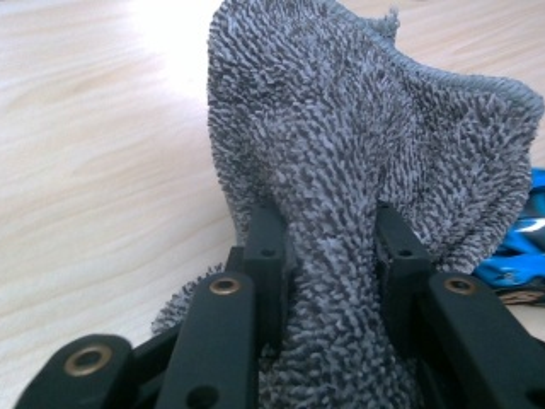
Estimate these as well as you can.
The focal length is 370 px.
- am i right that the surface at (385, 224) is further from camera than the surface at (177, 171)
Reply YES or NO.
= NO
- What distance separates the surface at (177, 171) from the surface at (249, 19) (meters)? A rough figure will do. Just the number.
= 0.11
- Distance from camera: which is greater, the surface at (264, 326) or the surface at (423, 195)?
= surface at (423, 195)
